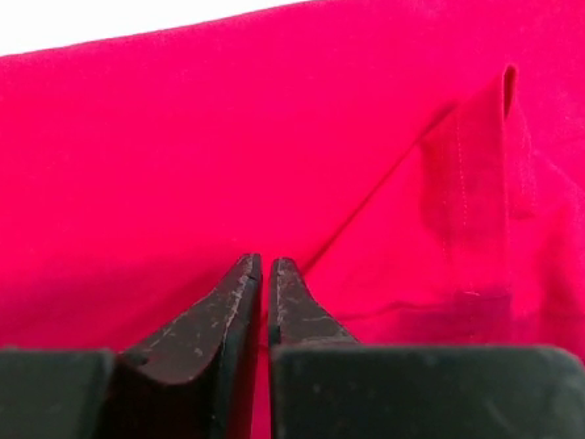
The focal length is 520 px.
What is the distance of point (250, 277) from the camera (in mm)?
124

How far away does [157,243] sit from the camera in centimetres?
16.6

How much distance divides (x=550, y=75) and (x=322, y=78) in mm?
113

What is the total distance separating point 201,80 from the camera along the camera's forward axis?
175 millimetres

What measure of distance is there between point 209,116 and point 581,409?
0.16 metres

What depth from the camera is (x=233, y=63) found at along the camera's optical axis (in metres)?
0.18

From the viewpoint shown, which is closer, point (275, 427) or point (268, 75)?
point (275, 427)

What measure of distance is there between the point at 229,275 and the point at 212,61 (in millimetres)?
87

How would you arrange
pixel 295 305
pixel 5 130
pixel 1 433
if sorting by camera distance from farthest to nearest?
pixel 5 130 → pixel 295 305 → pixel 1 433

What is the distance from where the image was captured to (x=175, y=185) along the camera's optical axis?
17.0cm

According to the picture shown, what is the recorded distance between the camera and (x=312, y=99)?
19.0cm

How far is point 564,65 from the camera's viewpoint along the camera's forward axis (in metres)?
0.23

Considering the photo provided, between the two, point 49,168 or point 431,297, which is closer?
point 49,168

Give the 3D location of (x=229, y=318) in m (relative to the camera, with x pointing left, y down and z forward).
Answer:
(0.012, 0.018, 0.096)

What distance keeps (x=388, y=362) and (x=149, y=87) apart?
15.4cm

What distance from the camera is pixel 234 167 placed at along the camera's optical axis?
0.18 m

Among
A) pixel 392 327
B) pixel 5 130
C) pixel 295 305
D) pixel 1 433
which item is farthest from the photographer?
pixel 392 327

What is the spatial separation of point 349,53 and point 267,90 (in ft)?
0.12

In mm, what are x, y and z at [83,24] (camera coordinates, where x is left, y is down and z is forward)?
(69, -65, 168)

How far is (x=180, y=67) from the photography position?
17.3cm

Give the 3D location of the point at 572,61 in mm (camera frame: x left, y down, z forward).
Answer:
(-128, -73, 236)

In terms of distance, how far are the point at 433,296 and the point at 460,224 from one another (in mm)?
29

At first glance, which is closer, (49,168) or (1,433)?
(1,433)
